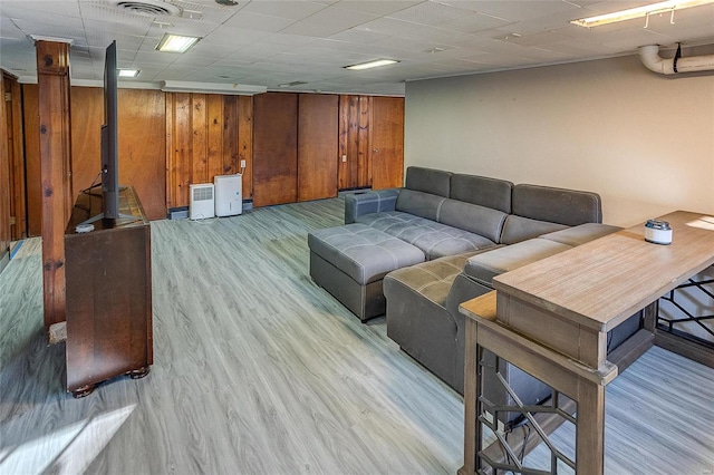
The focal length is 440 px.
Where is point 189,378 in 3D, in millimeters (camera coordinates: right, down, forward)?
(-1105, 929, 2873)

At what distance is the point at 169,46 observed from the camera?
3699mm

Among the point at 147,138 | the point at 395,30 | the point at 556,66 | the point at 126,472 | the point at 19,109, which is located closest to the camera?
the point at 126,472

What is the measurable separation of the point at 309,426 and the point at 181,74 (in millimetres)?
5018

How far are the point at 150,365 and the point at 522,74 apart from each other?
4.37m

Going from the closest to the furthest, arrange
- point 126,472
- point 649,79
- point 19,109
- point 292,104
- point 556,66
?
1. point 126,472
2. point 649,79
3. point 556,66
4. point 19,109
5. point 292,104

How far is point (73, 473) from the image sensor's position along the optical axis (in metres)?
2.06

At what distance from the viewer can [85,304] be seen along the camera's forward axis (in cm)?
259

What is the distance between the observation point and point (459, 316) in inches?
104

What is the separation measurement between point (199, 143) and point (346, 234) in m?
4.58

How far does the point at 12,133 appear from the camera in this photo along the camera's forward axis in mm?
5844

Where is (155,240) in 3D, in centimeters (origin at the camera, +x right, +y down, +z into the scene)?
(-290, 4, 628)

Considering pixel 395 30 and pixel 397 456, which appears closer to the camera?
pixel 397 456

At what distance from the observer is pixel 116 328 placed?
8.87 ft

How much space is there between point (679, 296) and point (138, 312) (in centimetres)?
401

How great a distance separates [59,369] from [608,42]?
4498 millimetres

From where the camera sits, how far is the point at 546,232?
4070 mm

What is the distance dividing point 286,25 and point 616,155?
3020 mm

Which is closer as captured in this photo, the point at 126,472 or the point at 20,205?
the point at 126,472

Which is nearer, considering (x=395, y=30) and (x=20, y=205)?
(x=395, y=30)

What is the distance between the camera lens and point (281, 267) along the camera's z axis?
5137 millimetres

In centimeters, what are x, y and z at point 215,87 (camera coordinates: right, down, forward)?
(-226, -240, 698)

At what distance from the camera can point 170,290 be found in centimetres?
440
